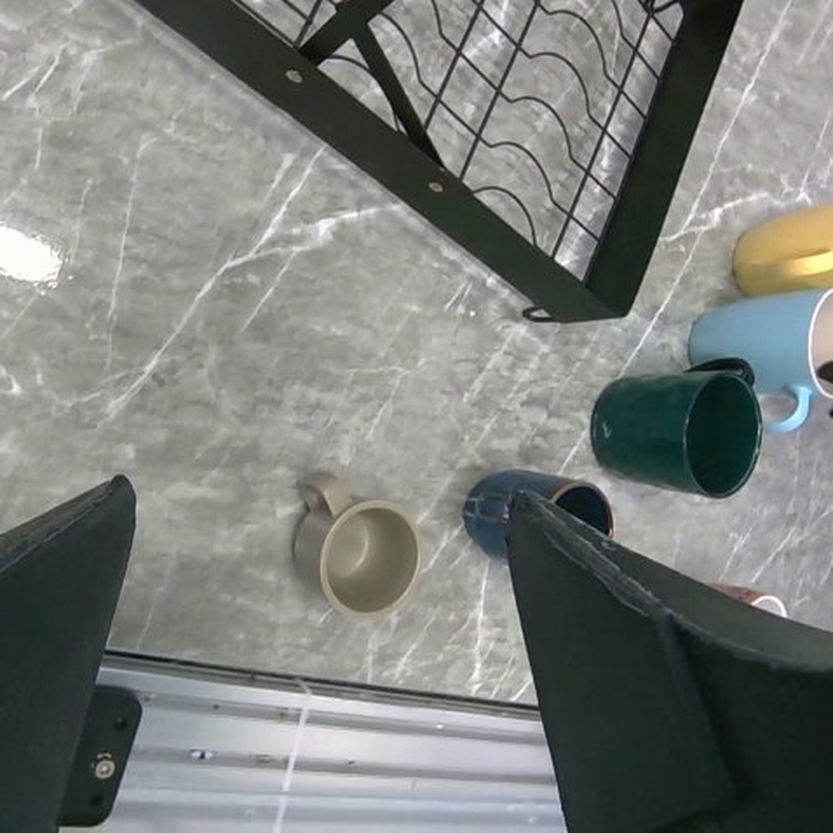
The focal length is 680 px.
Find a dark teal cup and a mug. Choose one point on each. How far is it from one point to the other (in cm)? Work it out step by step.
Dark teal cup: pixel (703, 433), depth ~ 51.5 cm
Mug: pixel (788, 335), depth ~ 49.3 cm
Gap across the image ~ 8.8 cm
Depth gap = 51.5 - 49.3 = 2.2 cm
Distance = sqrt(gap across the image**2 + depth gap**2) = sqrt(8.8**2 + 2.2**2) = 9.1 cm
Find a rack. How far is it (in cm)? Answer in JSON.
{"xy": [528, 122], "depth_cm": 46.1}
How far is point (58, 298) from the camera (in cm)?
34.2
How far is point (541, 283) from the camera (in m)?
0.420
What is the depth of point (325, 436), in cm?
41.7
